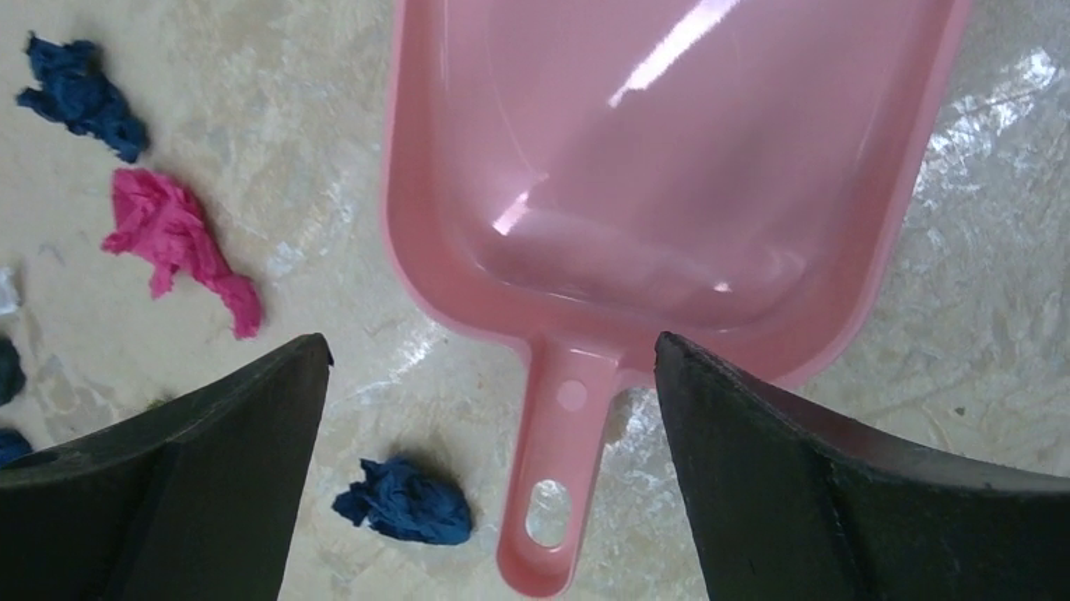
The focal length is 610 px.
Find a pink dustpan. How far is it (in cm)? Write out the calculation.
Pixel: (674, 139)
Edge pixels: (396, 263), (884, 263)
Size in pixels = 884 - 396 = 488 px
Real size ~ 13.7 cm
Distance from the camera = focal length * real size / size in pixels = 610 * 13.7 / 488 = 17.1 cm
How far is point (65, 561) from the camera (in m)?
0.06
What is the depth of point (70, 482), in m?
0.06
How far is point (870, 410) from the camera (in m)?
0.18
